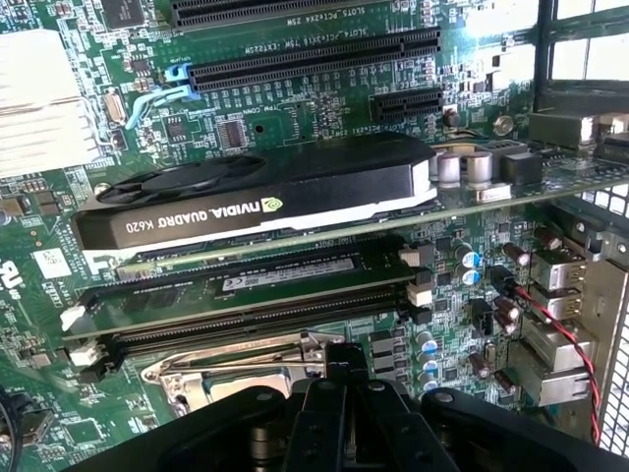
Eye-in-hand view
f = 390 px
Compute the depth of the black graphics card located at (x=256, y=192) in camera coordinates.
The range from the camera to the black graphics card located at (x=256, y=192) is 3.5 inches.
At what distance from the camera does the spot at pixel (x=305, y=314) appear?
The photo places the spot at pixel (x=305, y=314) at a depth of 7.1 inches.
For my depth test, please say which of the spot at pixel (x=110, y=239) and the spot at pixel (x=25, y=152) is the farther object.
Between the spot at pixel (x=110, y=239) and the spot at pixel (x=25, y=152), the greater distance from the camera belongs to the spot at pixel (x=25, y=152).
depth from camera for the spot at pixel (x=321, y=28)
The camera depth at the spot at pixel (x=321, y=28) is 5.4 inches.
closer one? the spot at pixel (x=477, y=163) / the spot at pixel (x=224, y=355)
Of the spot at pixel (x=477, y=163) and the spot at pixel (x=224, y=355), the lower depth value goes to the spot at pixel (x=477, y=163).
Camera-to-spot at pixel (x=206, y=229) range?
The distance between the lens and the spot at pixel (x=206, y=229) is 3.5 inches.
